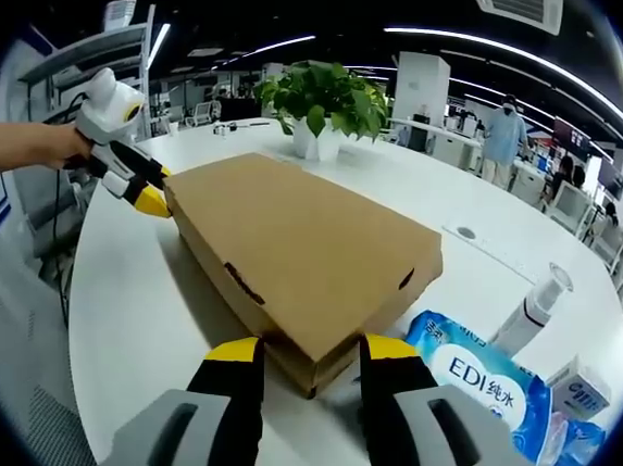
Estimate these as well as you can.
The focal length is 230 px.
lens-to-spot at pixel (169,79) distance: 433.2 centimetres
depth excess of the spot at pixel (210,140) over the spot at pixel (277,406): 75.5 centimetres
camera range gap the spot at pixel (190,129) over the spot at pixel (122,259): 100.8 centimetres
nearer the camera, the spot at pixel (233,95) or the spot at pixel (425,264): the spot at pixel (425,264)
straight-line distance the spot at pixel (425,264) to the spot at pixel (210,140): 100.8 centimetres
